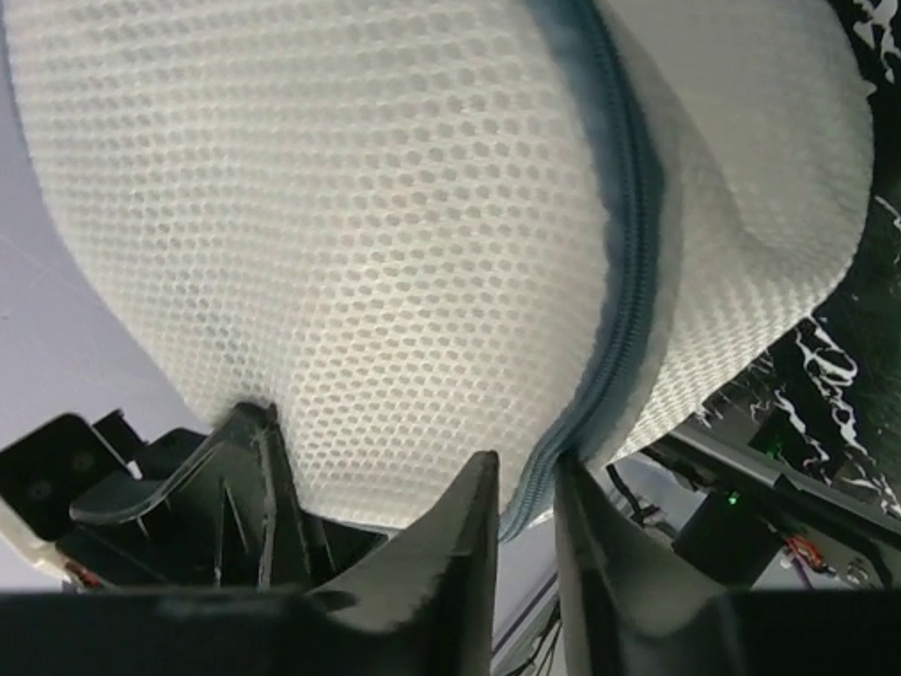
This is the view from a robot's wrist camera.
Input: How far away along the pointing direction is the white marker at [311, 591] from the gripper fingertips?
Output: I don't see a white marker.
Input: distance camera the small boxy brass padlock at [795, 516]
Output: I can't find the small boxy brass padlock in this picture.
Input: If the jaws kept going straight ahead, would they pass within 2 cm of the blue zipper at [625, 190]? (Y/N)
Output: N.
